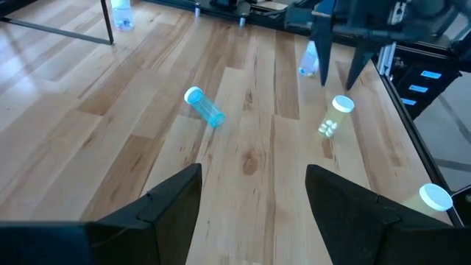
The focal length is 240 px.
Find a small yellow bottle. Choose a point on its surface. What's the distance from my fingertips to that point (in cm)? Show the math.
Where the fingertips would meet: pixel (259, 176), depth: about 11.0 cm
Small yellow bottle: pixel (342, 106), depth: about 30.5 cm
Ahead = object depth - fingertip depth = 30.5 - 11.0 = 19.5 cm
Right of the fingertips: about 12.5 cm
Down from the fingertips: about -5.5 cm
Distance = sqrt(ahead^2 + right^2 + down^2) = sqrt(19.5^2 + 12.5^2 + (-5.5)^2) = 23.8 cm
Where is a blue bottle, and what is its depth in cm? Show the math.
Position in the image: (196, 99)
Edges: (188, 89), (222, 123)
Apparent size = sqrt((222 - 188)^2 + (123 - 89)^2) = 48 px
Real size: about 6.8 cm
Depth = focal length * real size / apparent size = 240 * 6.8 / 48 = 34.0 cm
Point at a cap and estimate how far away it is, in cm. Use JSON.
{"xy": [436, 197], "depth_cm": 22.8}
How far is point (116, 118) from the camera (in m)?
0.310
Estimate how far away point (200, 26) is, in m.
0.519
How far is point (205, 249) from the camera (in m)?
0.223
